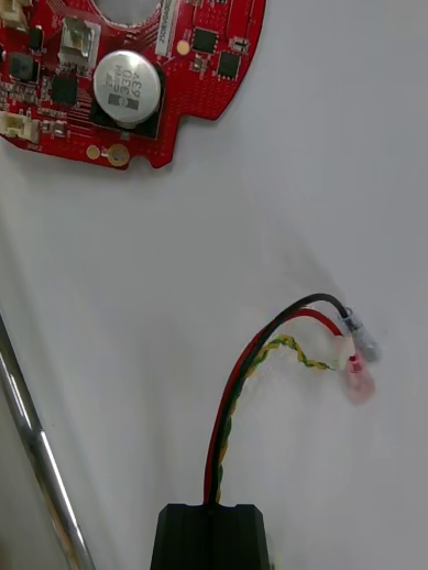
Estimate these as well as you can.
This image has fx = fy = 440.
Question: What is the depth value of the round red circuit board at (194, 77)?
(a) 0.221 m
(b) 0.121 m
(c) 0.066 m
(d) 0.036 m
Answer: (b) 0.121 m

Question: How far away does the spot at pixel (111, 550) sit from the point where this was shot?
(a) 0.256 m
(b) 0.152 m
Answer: (b) 0.152 m

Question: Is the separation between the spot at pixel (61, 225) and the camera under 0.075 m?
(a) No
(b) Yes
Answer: (a) No

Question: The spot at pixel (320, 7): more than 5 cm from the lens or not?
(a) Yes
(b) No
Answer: (a) Yes

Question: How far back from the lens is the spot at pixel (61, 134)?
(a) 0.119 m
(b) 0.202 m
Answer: (a) 0.119 m

